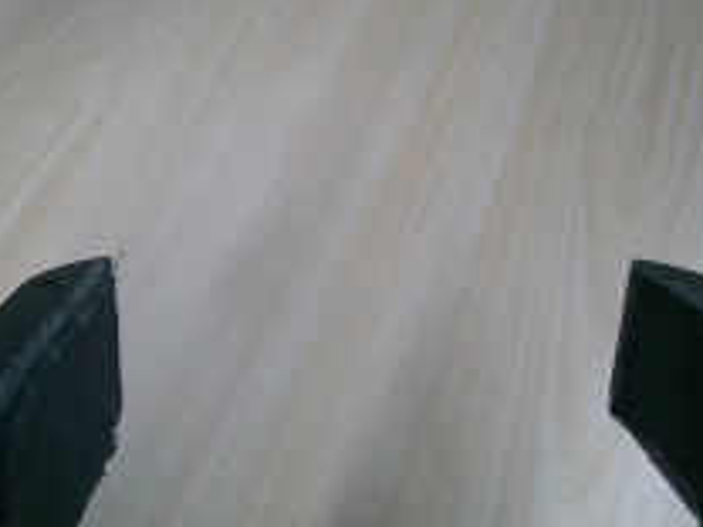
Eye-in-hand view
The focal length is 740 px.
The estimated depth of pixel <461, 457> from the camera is 16.7 centimeters.
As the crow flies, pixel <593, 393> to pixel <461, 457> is 3.6 centimeters.
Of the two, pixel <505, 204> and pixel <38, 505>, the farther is pixel <505, 204>.
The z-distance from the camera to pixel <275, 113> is 22.1 centimeters.
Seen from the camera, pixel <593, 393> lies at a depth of 17.7 centimeters.
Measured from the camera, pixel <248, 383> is 17.4 centimeters away.
